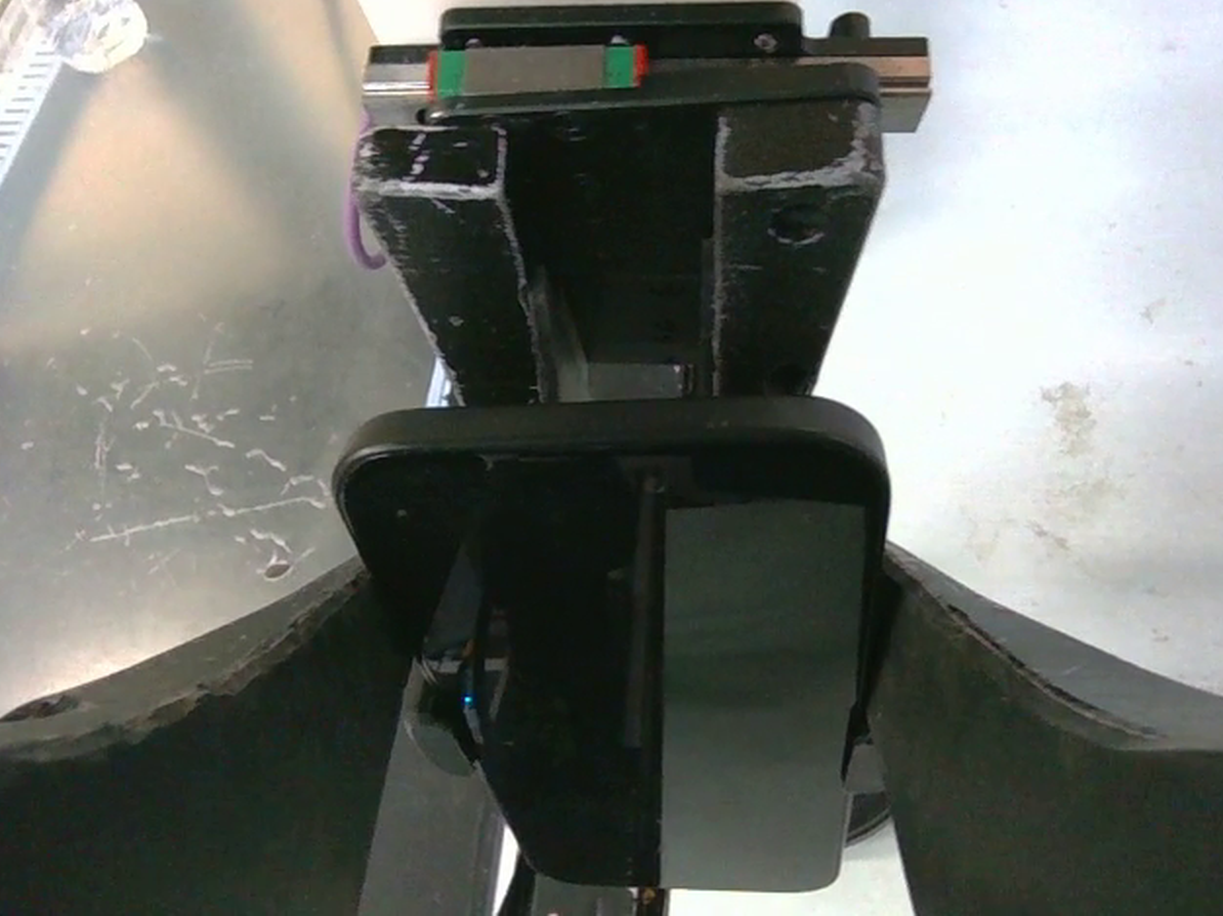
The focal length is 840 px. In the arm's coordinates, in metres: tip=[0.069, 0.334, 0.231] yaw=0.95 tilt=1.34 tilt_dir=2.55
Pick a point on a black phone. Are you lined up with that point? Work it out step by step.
Black phone: at (622, 549)
Spot straight below the gripper: (717, 725)
Error right in the picture: about 0.004 m
Error up in the picture: about -0.011 m (measured in the arm's xy plane; from this camera angle, the point appears above the landing spot)
Picture right, in the arm's axes = (cos(yaw), sin(yaw)) = (cos(0.95), sin(0.95)) = (0.582, 0.813)
Picture up, in the arm's axes = (-sin(yaw), cos(yaw)) = (-0.813, 0.582)
Move = error right * picture right + error up * picture up = 0.004 * (0.582, 0.813) + (-0.011) * (-0.813, 0.582) = (0.011, -0.003) m
Target = tip + move = (0.069, 0.334) + (0.011, -0.003) = (0.080, 0.331) m
Length of the move = sqrt(0.011^2 + (-0.003)^2) = 0.011 m
Lined up (within 0.02 m)? 0.011 < 0.02, so yes
